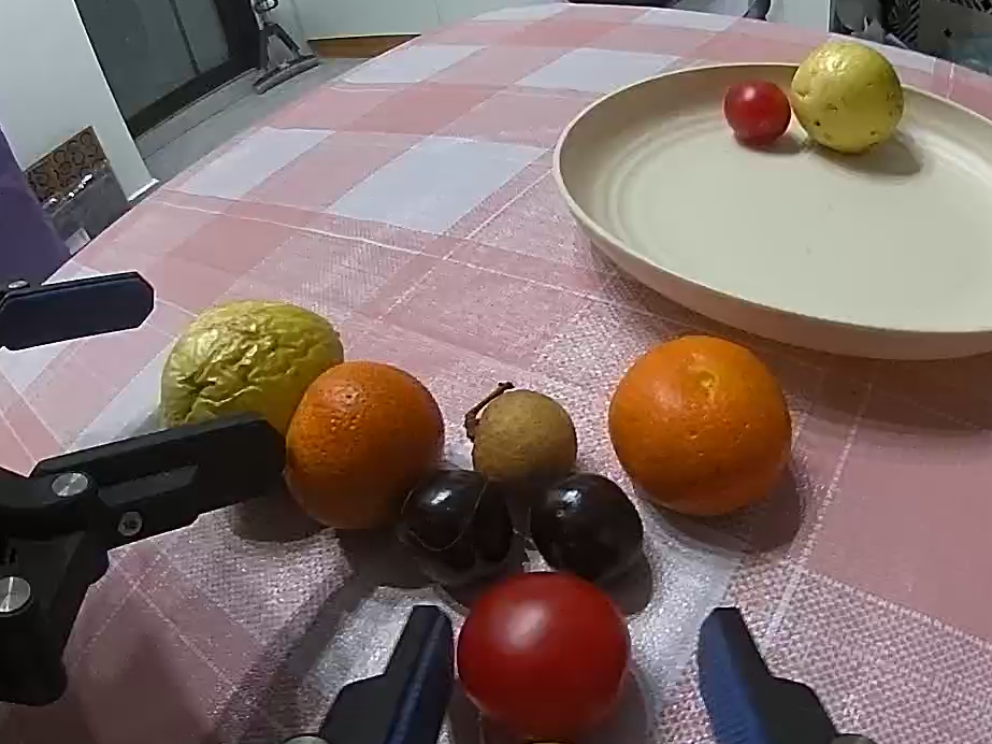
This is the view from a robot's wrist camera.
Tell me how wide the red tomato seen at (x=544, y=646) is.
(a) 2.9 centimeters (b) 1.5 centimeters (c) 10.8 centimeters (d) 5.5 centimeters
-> (a) 2.9 centimeters
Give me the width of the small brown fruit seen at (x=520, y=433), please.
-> 2.3 centimeters
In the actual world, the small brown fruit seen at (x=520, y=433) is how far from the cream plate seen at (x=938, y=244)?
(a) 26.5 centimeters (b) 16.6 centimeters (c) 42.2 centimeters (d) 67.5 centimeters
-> (b) 16.6 centimeters
